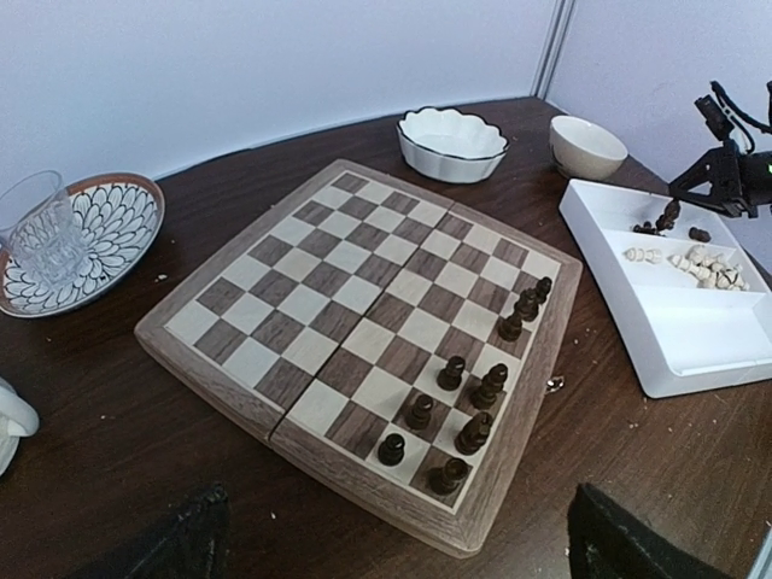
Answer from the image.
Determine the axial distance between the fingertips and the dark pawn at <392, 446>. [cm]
Roughly 9.9 centimetres.
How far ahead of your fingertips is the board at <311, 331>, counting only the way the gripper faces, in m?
The board at <311, 331> is 0.188 metres ahead.
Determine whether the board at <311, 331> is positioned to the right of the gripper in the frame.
No.
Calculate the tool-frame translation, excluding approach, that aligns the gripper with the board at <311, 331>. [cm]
The alignment correction needed for the board at <311, 331> in the gripper frame is 6.4 centimetres to the left and 5.1 centimetres down.
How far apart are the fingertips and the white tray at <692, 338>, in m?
That's about 0.404 metres.
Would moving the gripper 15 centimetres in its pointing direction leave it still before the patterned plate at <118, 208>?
Yes.
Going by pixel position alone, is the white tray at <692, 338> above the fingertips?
Yes.
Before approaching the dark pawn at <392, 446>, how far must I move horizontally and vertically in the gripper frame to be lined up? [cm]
In the gripper's frame, pointing the fingers straight at the dark pawn at <392, 446> calls for a shift of 0.4 centimetres to the left and 7.4 centimetres down.
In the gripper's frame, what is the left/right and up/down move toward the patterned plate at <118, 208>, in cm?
Move the gripper 31.3 centimetres to the left and 2.8 centimetres up.
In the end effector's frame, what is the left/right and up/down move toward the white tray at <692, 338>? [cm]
The alignment correction needed for the white tray at <692, 338> in the gripper's frame is 30.9 centimetres to the right and 9.3 centimetres down.
